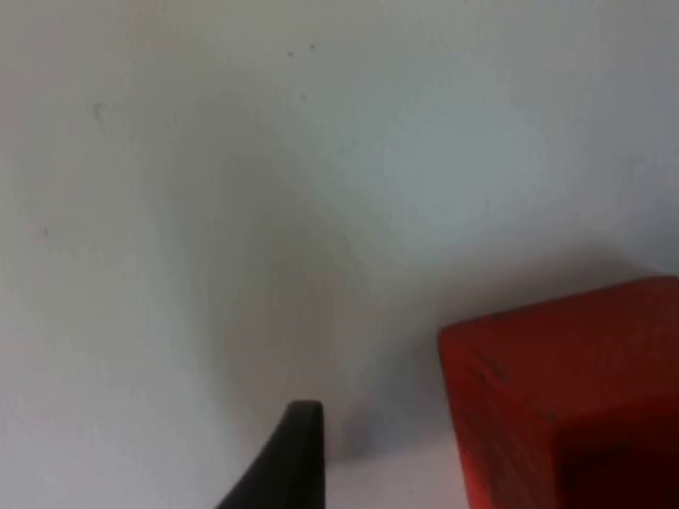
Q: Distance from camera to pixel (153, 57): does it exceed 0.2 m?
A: no
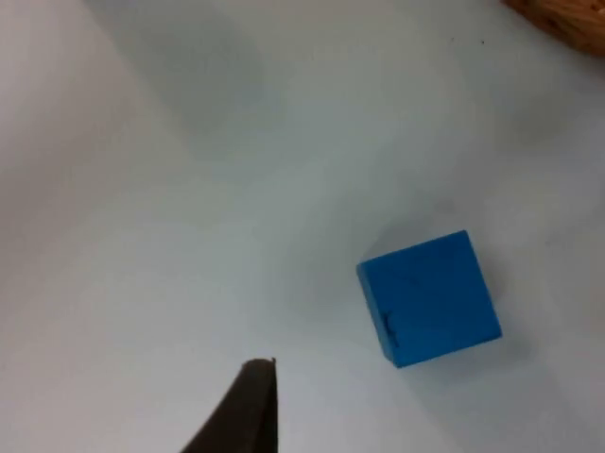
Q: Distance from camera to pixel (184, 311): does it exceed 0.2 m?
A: yes
